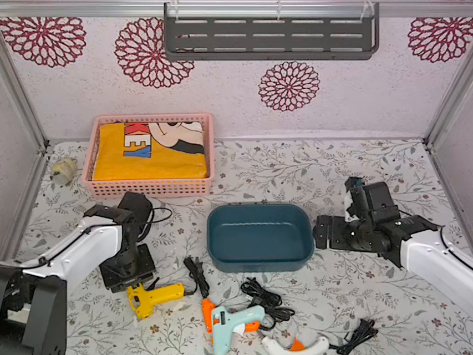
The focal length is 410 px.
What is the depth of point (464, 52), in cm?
107.2
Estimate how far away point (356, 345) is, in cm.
85.0
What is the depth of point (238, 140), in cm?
125.1
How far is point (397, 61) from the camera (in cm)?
109.2
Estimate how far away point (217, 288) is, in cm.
94.4
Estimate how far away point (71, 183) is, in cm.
113.6
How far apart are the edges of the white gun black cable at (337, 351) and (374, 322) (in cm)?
10.6
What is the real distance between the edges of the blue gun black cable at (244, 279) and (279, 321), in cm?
11.6
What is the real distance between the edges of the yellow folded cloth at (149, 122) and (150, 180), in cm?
19.5
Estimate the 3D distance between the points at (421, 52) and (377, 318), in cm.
68.2
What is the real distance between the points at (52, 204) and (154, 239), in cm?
30.1
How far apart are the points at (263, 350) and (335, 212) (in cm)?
41.4
